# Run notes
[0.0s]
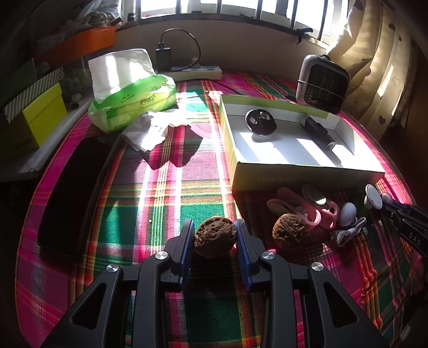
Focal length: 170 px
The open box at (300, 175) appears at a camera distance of 13.5 cm.
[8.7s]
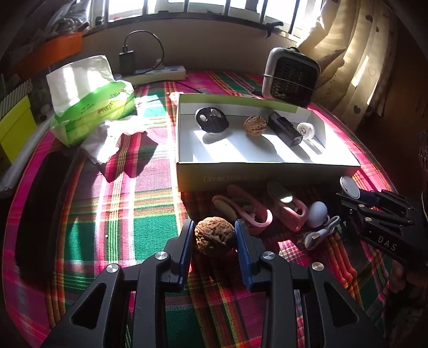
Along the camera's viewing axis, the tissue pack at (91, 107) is 18.0 cm out.
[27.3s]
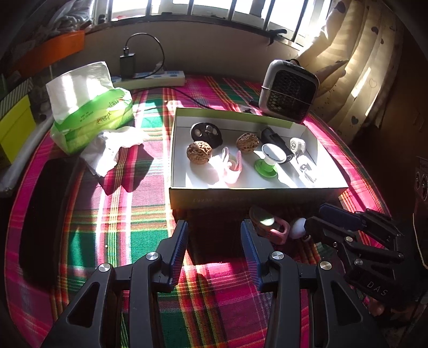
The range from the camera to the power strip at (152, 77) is 33.2 cm.
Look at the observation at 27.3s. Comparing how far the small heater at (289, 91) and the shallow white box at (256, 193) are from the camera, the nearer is the shallow white box.
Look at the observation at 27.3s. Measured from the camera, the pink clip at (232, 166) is 19.4 cm away.
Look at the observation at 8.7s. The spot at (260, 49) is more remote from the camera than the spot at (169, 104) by 19.9 cm.
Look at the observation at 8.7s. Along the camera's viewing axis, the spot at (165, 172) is 16.0 cm out.
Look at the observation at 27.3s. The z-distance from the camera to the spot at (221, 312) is 10.6 cm.
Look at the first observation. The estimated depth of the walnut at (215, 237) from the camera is 9.8 cm.
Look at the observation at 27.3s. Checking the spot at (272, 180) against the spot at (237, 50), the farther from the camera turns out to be the spot at (237, 50).
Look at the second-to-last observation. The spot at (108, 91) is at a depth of 19.5 cm.
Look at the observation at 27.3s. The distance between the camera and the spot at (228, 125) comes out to 25.1 cm.
